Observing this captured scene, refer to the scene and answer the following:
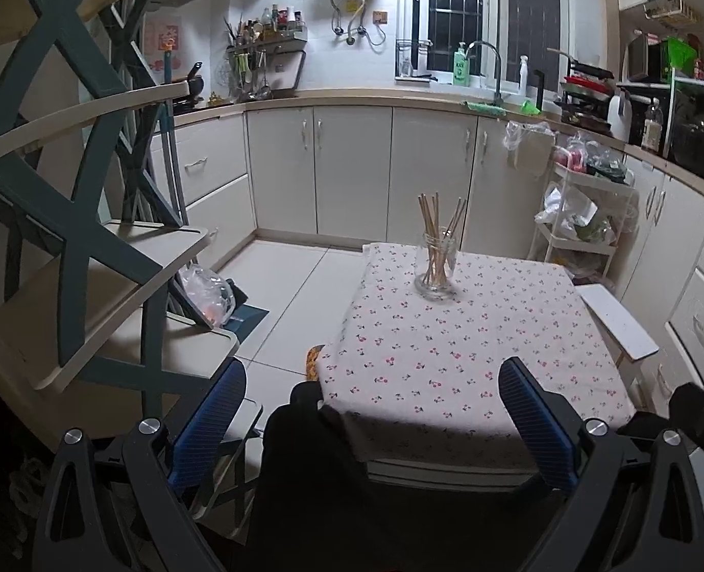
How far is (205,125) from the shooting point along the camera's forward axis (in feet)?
3.891

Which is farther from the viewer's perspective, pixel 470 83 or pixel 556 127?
pixel 470 83

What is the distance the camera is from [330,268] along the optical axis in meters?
1.631

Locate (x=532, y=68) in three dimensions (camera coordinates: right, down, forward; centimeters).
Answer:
(118.2, -143.8, 145.7)

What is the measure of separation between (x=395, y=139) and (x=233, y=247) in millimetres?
1030

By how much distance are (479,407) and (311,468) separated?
0.258 meters

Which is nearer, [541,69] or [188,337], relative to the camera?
[188,337]

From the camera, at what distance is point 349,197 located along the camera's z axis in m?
1.590

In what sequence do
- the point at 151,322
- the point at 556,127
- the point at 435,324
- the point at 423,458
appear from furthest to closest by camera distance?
the point at 556,127
the point at 435,324
the point at 423,458
the point at 151,322

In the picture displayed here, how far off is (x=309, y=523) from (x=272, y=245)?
1.662m

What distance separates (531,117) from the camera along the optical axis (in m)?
1.117

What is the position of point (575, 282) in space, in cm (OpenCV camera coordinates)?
(102.1, -0.3, 118.5)

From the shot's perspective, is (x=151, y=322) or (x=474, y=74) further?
(x=474, y=74)

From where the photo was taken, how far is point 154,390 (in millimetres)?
301

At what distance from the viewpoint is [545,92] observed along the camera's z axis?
59.30 inches

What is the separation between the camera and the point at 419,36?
1.549 metres

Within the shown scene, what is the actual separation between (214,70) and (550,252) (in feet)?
7.894

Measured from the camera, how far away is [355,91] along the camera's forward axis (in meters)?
1.690

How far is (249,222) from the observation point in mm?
1785

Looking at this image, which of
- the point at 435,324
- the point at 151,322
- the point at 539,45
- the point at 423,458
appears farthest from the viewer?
the point at 539,45

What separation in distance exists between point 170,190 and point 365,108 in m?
0.969

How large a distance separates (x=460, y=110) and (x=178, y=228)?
1.329 meters

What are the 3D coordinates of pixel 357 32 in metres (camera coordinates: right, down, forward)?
(0.006, -1.641, 1.558)
